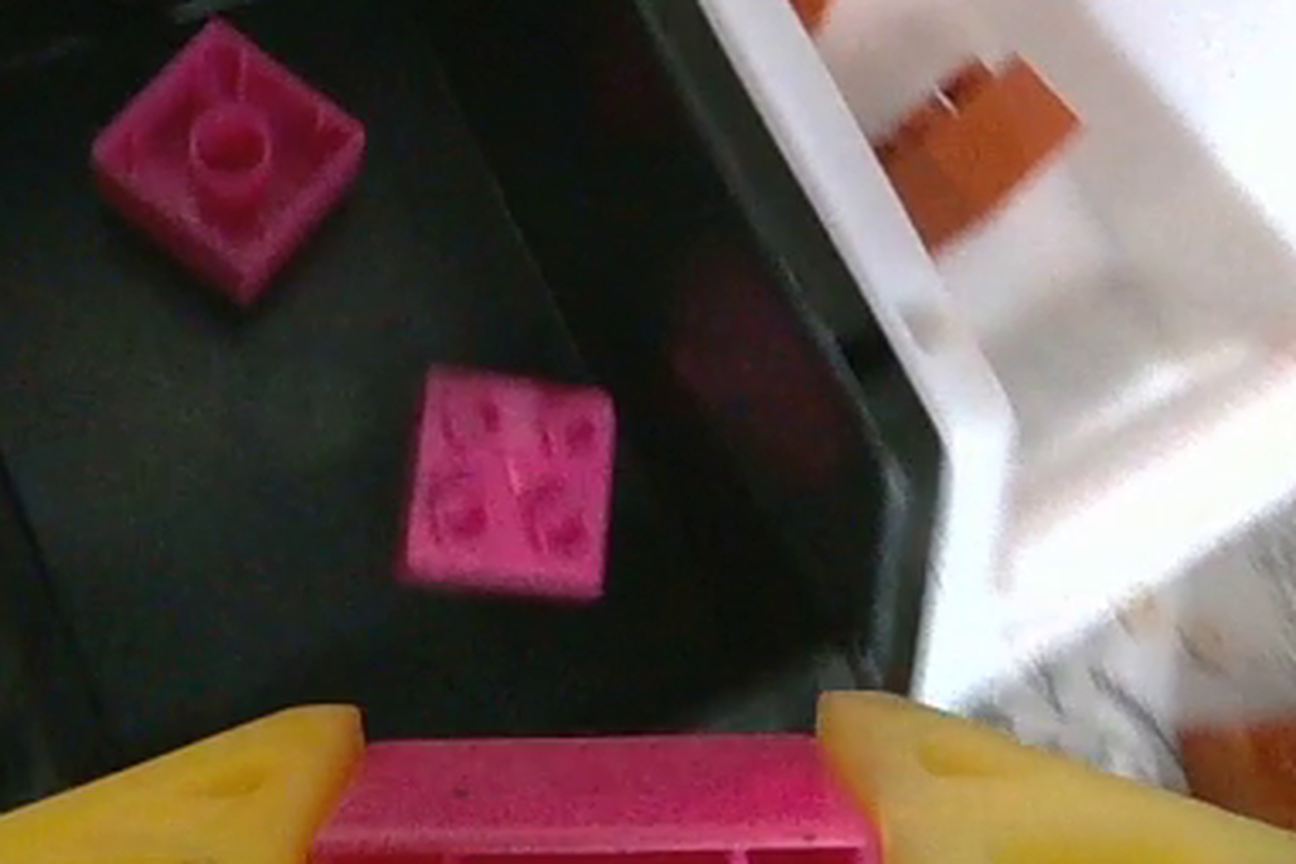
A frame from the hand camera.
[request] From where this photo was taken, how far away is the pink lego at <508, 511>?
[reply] About 8.4 inches.
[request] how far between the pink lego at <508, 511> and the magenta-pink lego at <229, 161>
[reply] About 2.9 inches.
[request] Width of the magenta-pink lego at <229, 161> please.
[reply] About 1.4 inches.
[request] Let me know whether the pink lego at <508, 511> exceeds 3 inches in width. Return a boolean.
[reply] False
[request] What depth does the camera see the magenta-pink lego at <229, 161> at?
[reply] About 8.7 inches.
